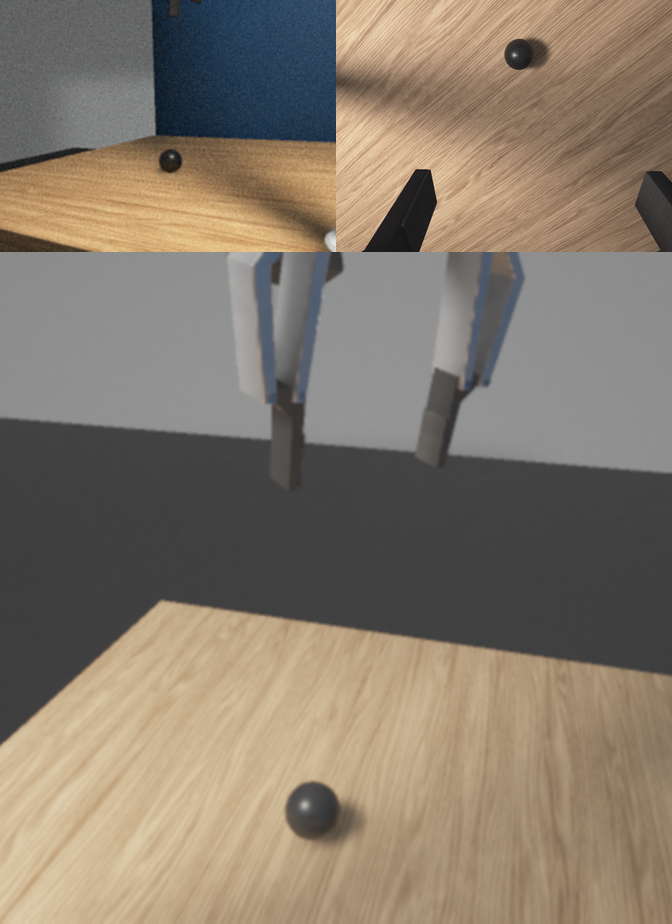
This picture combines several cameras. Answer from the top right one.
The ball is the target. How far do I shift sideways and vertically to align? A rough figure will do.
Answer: left 2 mm, up 3 mm
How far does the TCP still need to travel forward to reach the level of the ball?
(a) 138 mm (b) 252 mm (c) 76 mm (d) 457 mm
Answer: b
